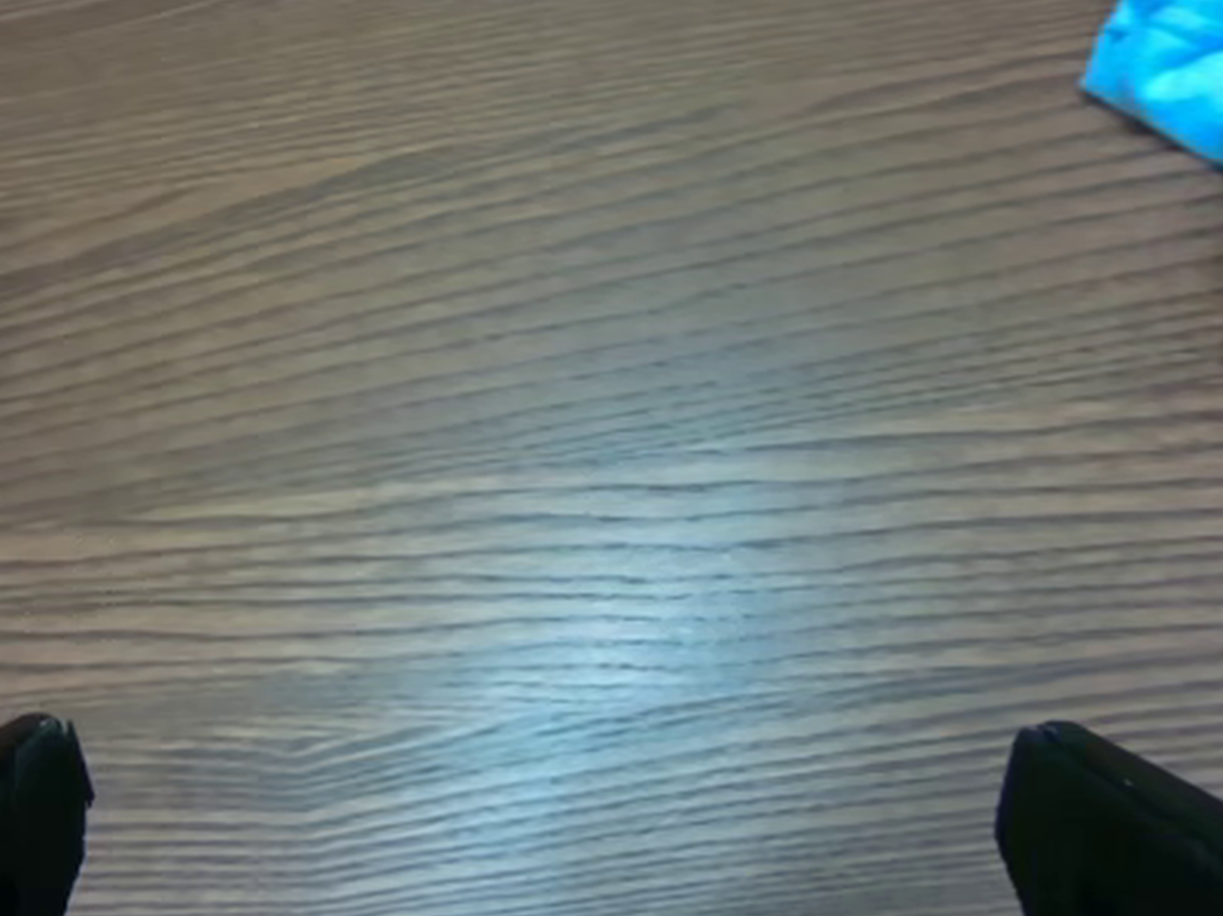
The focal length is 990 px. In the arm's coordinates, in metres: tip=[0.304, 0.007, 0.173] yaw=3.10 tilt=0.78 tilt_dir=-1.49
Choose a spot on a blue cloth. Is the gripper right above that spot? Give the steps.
Blue cloth: at (1181, 68)
Going straight down, the gripper lands at: (623, 770)
Offset right in the image ≈ 0.173 m
Offset up in the image ≈ 0.199 m
Image right, in the arm's axes = (cos(yaw), sin(yaw)) = (cos(3.10), sin(3.10)) = (-0.999, 0.042)
Image up, in the arm's axes = (-sin(yaw), cos(yaw)) = (-0.042, -0.999)
Move = offset right × image right + offset up × image up = 0.173 × (-0.999, 0.042) + 0.199 × (-0.042, -0.999) = (-0.181, -0.192) m
Target = tip + move = (0.304, 0.007) + (-0.181, -0.192) = (0.123, -0.185) m
Distance to move = √((-0.181)² + (-0.192)²) = 0.264 m
Lined up (within 0.02 m)? 0.264 ≥ 0.02, so no
